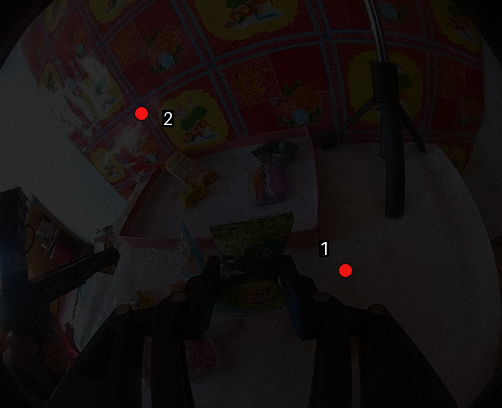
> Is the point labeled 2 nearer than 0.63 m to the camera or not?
yes
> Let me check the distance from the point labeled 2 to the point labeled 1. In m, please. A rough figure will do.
About 0.37 m apart.
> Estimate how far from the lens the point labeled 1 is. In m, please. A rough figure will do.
0.15 m.
